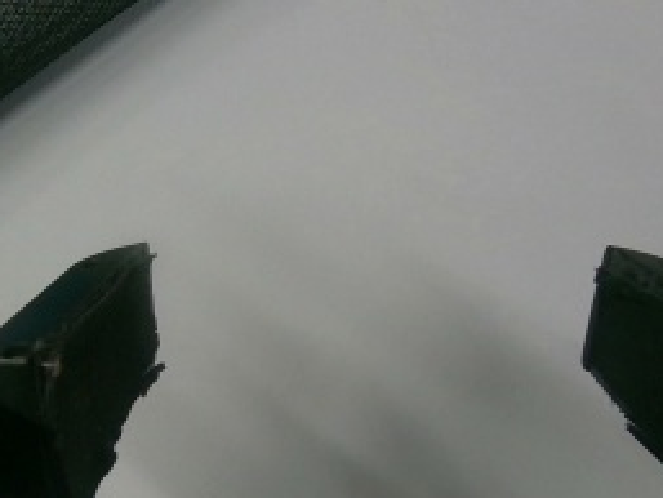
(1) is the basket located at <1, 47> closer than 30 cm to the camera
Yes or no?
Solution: Yes
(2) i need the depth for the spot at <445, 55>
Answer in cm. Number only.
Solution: 26.4
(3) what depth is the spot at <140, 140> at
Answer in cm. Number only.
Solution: 23.7
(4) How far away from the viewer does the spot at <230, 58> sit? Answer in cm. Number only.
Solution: 26.7
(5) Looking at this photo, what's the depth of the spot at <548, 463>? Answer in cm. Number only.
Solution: 16.3
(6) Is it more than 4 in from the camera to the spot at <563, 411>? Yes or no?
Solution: Yes
